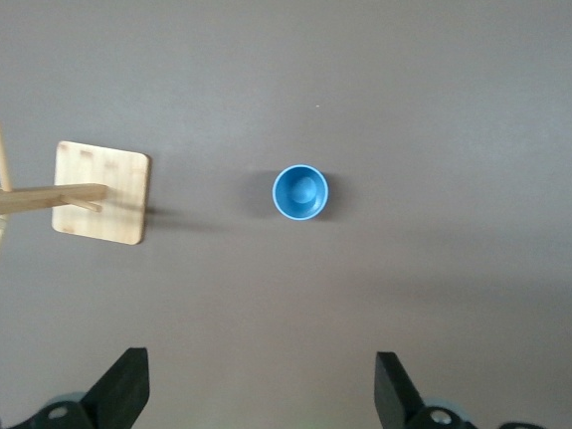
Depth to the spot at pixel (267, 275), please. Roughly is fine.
In camera coordinates, the spot at pixel (267, 275) has a depth of 68 cm.
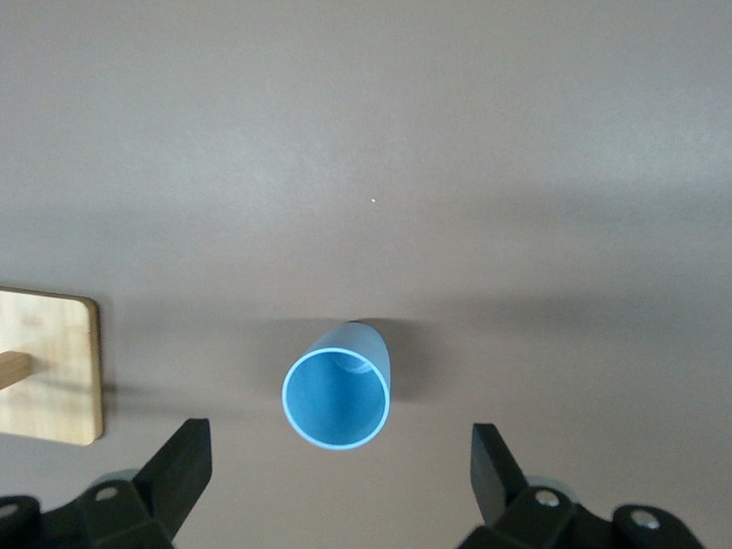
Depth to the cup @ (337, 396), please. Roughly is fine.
In camera coordinates, the cup @ (337, 396) has a depth of 39 cm.
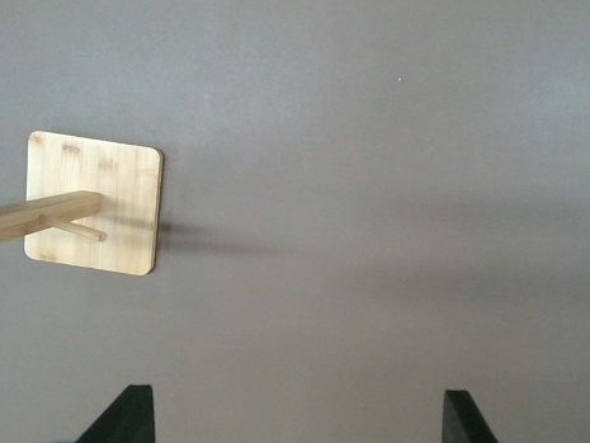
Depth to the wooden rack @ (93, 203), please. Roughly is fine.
In camera coordinates, the wooden rack @ (93, 203) has a depth of 60 cm.
